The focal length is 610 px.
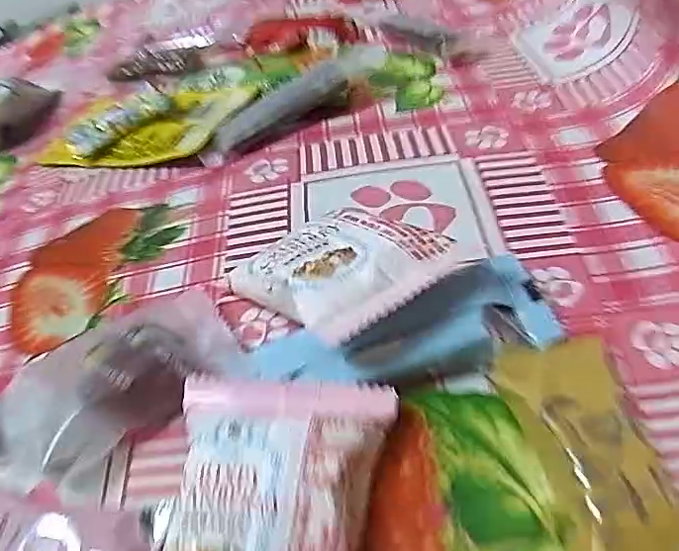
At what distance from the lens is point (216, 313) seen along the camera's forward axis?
201 mm

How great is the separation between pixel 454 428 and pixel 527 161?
0.132m

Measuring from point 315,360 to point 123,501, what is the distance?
0.229ft

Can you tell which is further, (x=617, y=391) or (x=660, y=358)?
(x=660, y=358)

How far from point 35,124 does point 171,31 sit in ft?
0.454

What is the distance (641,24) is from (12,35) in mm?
1648

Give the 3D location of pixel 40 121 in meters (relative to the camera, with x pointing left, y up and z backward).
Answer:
(0.203, 0.121, -0.391)

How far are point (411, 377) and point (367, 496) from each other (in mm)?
43

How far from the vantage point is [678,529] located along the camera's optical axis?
0.392 ft

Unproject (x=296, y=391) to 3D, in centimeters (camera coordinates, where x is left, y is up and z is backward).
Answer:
(1.1, -3.0, -15.7)

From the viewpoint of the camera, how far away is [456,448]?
0.515 feet

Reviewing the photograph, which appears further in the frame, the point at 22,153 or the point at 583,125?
the point at 22,153

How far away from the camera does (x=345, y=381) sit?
162 millimetres

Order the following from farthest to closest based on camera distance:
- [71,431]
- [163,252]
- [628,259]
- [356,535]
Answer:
[163,252] > [628,259] > [71,431] > [356,535]

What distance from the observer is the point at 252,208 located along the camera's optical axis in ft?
0.824

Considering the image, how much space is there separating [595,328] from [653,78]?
0.140 meters

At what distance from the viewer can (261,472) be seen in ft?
0.451

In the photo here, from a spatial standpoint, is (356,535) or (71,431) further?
(71,431)

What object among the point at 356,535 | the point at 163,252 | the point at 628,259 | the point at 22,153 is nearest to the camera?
the point at 356,535

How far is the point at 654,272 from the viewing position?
0.190 meters

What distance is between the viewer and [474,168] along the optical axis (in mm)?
246

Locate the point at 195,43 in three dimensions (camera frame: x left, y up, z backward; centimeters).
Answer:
(9.1, 16.7, -39.8)

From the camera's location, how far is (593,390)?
14.5 centimetres
